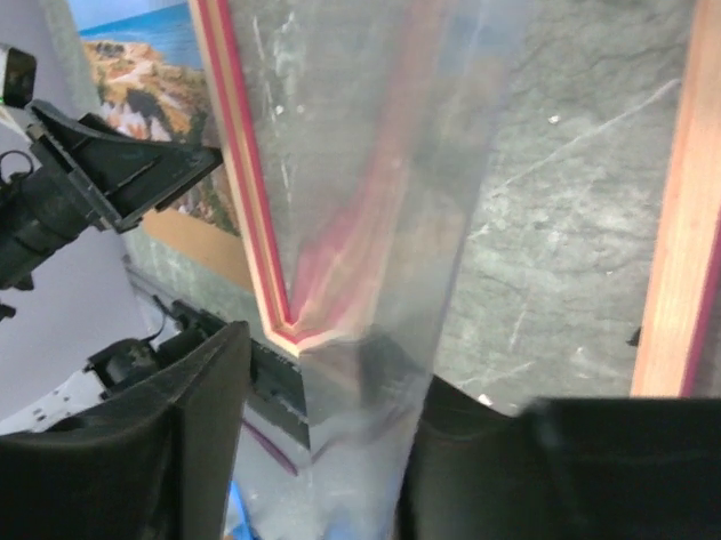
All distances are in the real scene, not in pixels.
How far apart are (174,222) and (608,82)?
1.633ft

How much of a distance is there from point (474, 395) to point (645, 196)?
0.170 meters

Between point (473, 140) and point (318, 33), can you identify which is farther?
point (318, 33)

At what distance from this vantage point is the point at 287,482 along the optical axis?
64.2cm

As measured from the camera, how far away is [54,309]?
76.8 centimetres

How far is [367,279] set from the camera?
0.340 m

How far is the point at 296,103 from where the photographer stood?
0.339 meters

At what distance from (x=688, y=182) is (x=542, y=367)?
0.133 meters

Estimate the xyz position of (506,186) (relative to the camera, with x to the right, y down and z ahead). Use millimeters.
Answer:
(72, -41, 251)

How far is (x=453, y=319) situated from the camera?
316 mm

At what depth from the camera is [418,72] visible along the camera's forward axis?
0.257 meters

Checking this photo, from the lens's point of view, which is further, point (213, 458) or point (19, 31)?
point (19, 31)

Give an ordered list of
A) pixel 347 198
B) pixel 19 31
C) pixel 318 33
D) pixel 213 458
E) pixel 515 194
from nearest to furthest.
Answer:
pixel 213 458 < pixel 515 194 < pixel 318 33 < pixel 347 198 < pixel 19 31

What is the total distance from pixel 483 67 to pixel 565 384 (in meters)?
0.169

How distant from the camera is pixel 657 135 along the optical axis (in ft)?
0.642

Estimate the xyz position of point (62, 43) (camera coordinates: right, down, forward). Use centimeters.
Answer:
(-40.3, -30.5, 63.4)

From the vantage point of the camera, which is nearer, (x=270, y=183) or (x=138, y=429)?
(x=138, y=429)

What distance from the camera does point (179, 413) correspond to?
2.98 inches

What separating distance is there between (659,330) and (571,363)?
0.064m

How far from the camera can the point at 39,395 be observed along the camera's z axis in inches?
30.70

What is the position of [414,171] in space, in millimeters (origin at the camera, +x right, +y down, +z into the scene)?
(30, -56, 286)

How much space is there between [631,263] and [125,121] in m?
0.554

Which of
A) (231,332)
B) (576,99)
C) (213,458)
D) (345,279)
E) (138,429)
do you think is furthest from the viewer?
(345,279)
